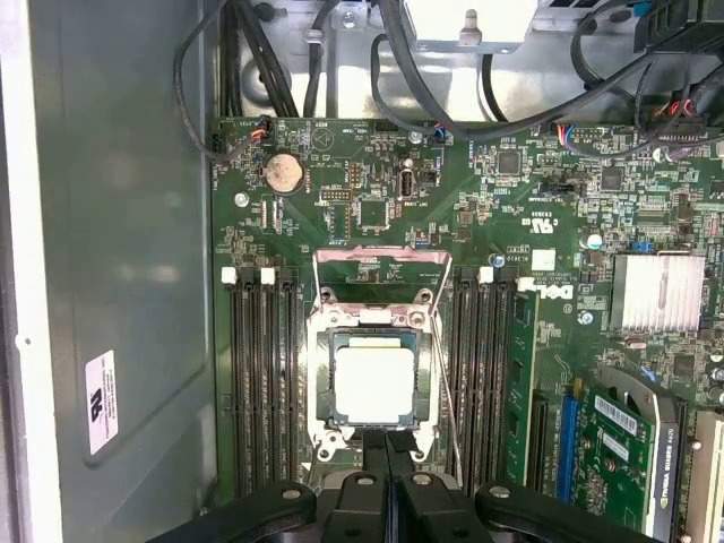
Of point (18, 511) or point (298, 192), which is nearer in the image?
point (18, 511)

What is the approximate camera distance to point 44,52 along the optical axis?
10.6 cm

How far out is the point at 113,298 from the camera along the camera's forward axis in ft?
0.50

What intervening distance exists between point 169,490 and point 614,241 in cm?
26.5

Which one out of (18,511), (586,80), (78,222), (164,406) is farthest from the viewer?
(586,80)

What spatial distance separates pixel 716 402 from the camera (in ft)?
0.87

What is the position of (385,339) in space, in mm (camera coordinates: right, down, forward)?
(14, 34, 250)

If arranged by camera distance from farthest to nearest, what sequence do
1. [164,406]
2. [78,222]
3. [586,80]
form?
[586,80] → [164,406] → [78,222]

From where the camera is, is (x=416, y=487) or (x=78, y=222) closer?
(x=416, y=487)

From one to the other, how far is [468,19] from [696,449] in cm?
27.0

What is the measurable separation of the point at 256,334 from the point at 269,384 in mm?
30

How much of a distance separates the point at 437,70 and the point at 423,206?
7.9 cm

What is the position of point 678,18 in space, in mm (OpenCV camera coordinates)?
(124, -101, 173)

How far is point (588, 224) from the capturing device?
0.824ft

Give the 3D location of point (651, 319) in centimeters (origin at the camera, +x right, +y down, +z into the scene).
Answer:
(16.4, 2.3, 25.0)

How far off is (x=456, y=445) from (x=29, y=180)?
0.24 meters

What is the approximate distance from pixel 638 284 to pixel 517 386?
8.9cm

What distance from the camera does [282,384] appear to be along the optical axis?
0.26m

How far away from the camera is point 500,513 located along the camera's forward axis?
10.2 centimetres

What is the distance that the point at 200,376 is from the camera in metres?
0.24

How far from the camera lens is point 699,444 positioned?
0.26m

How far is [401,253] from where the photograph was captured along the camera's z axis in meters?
0.25

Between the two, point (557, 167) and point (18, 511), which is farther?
point (557, 167)
